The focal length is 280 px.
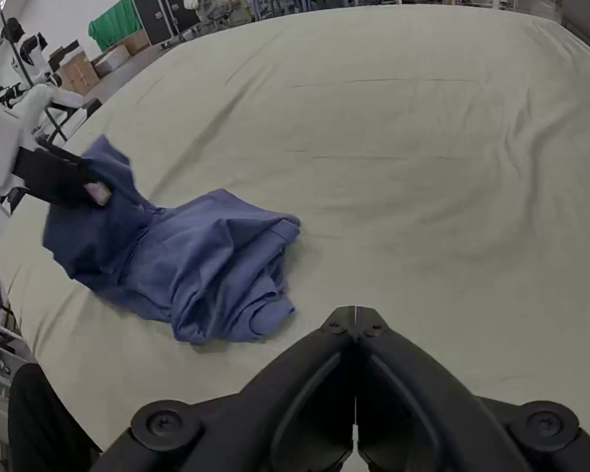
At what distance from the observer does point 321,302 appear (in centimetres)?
25.5

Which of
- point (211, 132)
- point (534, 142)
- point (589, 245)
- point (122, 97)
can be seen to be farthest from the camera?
point (122, 97)

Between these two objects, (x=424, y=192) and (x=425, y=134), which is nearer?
(x=424, y=192)

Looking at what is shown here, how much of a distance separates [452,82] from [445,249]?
351 mm

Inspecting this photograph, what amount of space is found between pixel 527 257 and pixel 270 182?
1.038 feet

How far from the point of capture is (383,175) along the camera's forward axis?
314 millimetres

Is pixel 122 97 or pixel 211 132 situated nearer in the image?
pixel 211 132

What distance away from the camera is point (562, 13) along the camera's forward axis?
1.469ft

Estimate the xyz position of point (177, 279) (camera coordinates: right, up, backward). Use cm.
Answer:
(-11.5, -4.4, -25.8)

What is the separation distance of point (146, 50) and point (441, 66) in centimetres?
780.1

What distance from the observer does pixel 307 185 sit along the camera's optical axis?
0.34m

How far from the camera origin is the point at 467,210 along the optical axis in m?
0.25

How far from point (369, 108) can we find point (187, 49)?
121.4 centimetres

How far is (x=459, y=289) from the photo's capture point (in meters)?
0.22

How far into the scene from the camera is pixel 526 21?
0.52 meters

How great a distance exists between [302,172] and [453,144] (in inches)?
8.15

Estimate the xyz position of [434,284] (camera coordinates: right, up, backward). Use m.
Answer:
(0.124, -0.047, -0.227)

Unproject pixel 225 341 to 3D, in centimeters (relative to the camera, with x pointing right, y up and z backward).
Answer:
(-7.1, -10.4, -26.1)

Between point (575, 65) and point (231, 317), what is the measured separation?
0.86 metres

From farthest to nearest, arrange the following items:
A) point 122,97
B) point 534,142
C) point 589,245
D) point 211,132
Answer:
1. point 122,97
2. point 211,132
3. point 534,142
4. point 589,245

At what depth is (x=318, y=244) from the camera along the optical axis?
29.0cm

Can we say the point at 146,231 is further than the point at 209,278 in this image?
Yes

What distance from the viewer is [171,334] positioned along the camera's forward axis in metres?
0.28
